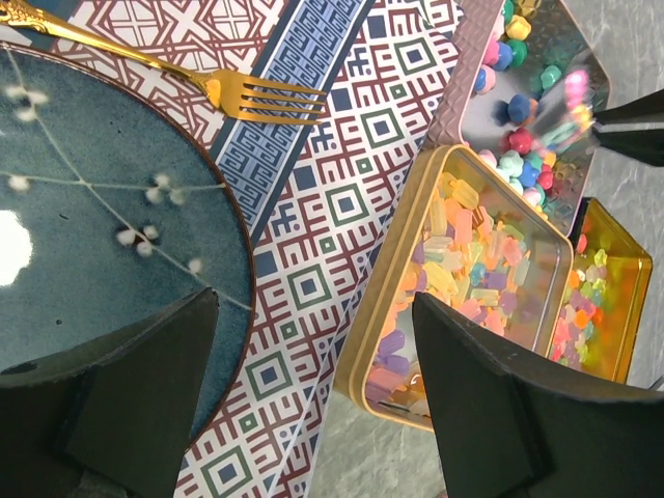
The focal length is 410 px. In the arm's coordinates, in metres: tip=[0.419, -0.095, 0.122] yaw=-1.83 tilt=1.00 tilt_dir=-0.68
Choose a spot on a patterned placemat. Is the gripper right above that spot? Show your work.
Patterned placemat: at (316, 191)
Spot straight below the gripper: (238, 283)
Gap right in the image ≈ 0.061 m
Gap up in the image ≈ 0.058 m
Image right, in the arm's axes = (cos(yaw), sin(yaw)) = (cos(-1.83), sin(-1.83)) = (-0.256, -0.967)
Image up, in the arm's axes = (-sin(yaw), cos(yaw)) = (0.967, -0.256)
Move = gap right × image right + gap up × image up = 0.061 × (-0.256, -0.967) + 0.058 × (0.967, -0.256) = (0.040, -0.074) m
New position = tip + move = (0.419, -0.095) + (0.040, -0.074) = (0.459, -0.169) m
Distance to move = √(0.040² + (-0.074)²) = 0.084 m
Lined up (within 0.02 m)? 0.084 ≥ 0.02, so no
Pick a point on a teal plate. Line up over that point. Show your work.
Teal plate: at (120, 218)
Spot straight below the gripper: (238, 283)
Gap right in the image ≈ -0.056 m
Gap up in the image ≈ 0.033 m
Image right, in the arm's axes = (cos(yaw), sin(yaw)) = (cos(-1.83), sin(-1.83)) = (-0.256, -0.967)
Image up, in the arm's axes = (-sin(yaw), cos(yaw)) = (0.967, -0.256)
Move = gap right × image right + gap up × image up = -0.056 × (-0.256, -0.967) + 0.033 × (0.967, -0.256) = (0.046, 0.046) m
New position = tip + move = (0.419, -0.095) + (0.046, 0.046) = (0.465, -0.049) m
Distance to move = √(0.046² + 0.046²) = 0.065 m
Lined up before moving (within 0.02 m)? 0.065 ≥ 0.02, so no
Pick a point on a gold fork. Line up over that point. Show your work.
Gold fork: at (229, 88)
Spot straight below the gripper: (238, 283)
Gap right in the image ≈ 0.000 m
Gap up in the image ≈ 0.111 m
Image right, in the arm's axes = (cos(yaw), sin(yaw)) = (cos(-1.83), sin(-1.83)) = (-0.256, -0.967)
Image up, in the arm's axes = (-sin(yaw), cos(yaw)) = (0.967, -0.256)
Move = gap right × image right + gap up × image up = 0.000 × (-0.256, -0.967) + 0.111 × (0.967, -0.256) = (0.107, -0.028) m
New position = tip + move = (0.419, -0.095) + (0.107, -0.028) = (0.526, -0.123) m
Distance to move = √(0.107² + (-0.028)²) = 0.111 m
Lined up before moving (within 0.02 m)? 0.111 ≥ 0.02, so no
